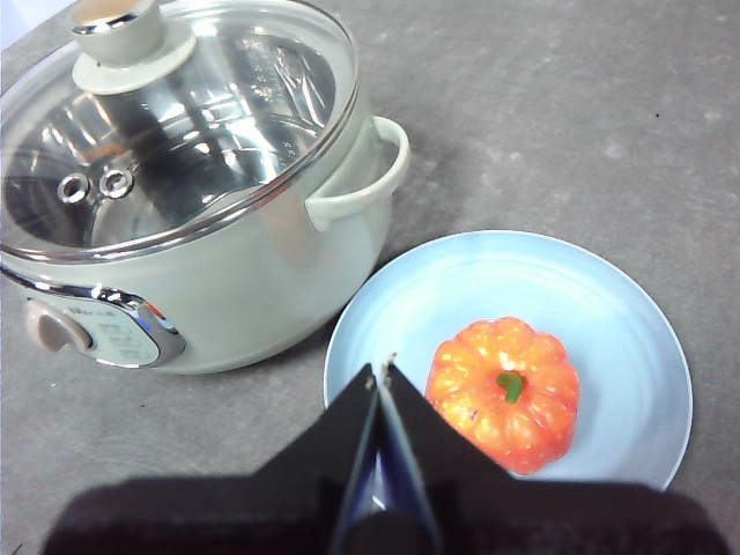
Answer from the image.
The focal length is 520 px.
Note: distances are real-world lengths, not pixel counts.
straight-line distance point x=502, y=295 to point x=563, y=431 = 117 mm
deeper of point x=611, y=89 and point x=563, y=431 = Point x=611, y=89
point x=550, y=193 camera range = 398 mm
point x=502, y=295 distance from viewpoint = 349 mm
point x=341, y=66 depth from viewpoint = 305 mm
